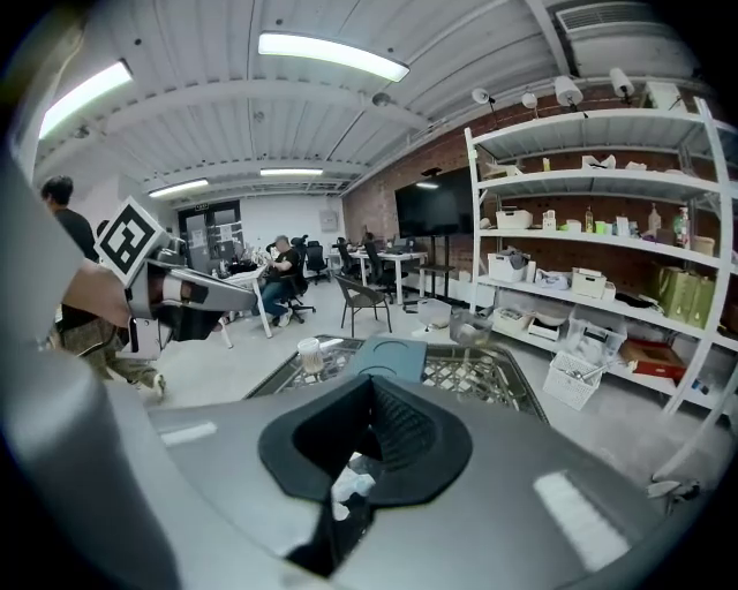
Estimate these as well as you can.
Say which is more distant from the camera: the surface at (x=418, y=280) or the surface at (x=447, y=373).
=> the surface at (x=418, y=280)
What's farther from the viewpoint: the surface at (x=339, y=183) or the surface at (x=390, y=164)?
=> the surface at (x=339, y=183)
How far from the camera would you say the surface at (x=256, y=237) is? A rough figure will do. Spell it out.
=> fourteen feet
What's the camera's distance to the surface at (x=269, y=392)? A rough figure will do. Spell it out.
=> one foot
